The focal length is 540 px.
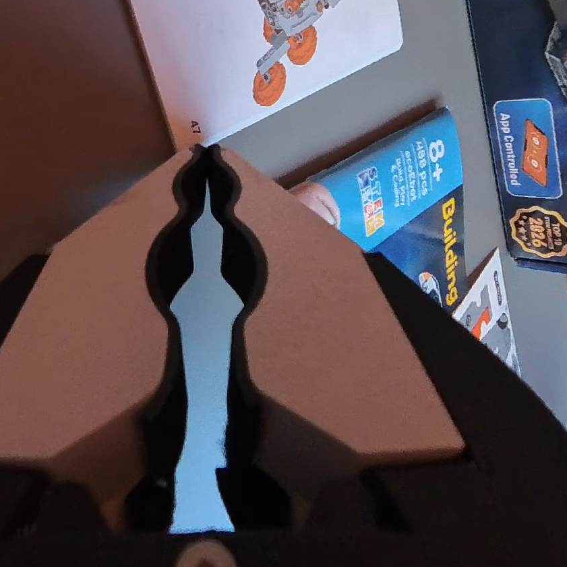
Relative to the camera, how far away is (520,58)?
0.255m

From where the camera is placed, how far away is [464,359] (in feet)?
0.272

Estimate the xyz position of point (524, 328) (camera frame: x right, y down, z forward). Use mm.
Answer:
(144, 21, 361)

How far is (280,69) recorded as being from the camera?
0.169 m

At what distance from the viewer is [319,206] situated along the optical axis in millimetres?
185

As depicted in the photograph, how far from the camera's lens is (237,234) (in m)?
0.103

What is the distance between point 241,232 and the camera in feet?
0.332

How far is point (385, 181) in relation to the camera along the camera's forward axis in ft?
0.693

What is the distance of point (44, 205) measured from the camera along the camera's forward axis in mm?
119

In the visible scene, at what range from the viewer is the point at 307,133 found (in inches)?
7.26

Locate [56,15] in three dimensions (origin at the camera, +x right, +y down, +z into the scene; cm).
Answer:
(-5.2, -6.3, 11.2)
